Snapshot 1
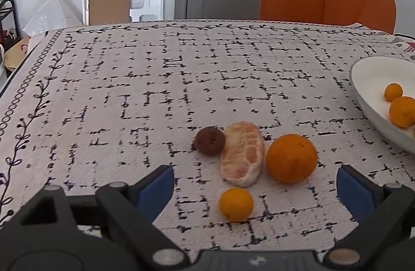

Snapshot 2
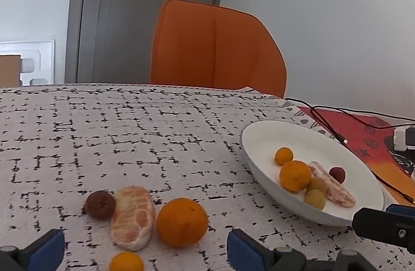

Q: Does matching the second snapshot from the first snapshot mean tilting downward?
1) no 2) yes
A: 1
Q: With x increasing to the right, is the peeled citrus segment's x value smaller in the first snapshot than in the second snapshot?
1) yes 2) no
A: 2
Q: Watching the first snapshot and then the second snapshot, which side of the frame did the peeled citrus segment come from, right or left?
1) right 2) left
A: 1
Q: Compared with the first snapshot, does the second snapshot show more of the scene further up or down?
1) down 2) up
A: 2
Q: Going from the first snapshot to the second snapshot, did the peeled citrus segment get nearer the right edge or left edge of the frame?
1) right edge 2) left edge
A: 2
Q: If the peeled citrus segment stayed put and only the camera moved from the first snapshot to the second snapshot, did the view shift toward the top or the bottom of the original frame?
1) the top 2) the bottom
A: 1
